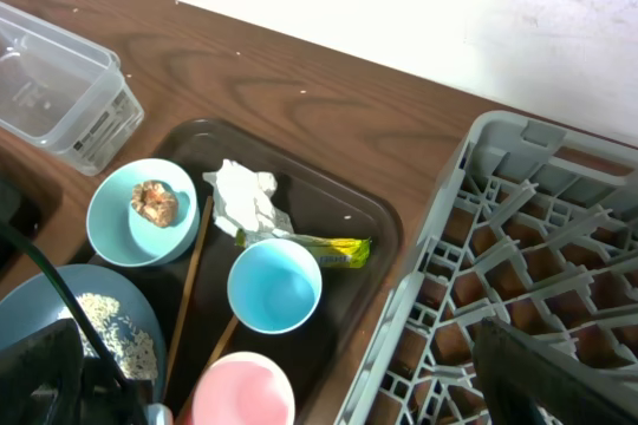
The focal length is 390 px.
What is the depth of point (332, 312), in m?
0.38
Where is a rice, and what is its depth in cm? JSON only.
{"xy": [132, 350], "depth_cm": 38.5}
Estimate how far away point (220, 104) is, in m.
0.50
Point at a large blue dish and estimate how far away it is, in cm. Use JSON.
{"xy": [27, 311], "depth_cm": 41.7}
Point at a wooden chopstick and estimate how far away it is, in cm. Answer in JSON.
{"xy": [208, 202], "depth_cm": 44.0}
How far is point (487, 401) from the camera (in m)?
0.09
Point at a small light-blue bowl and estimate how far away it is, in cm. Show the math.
Pixel: (130, 241)
Opposite edges: (86, 222), (196, 204)
Apparent span = √((196 − 86)² + (222 − 204)²) = 111 px
Physical span ≈ 11.6 cm
Depth = focal length × physical span ÷ apparent span = 390 × 11.6 ÷ 111 = 40.8 cm
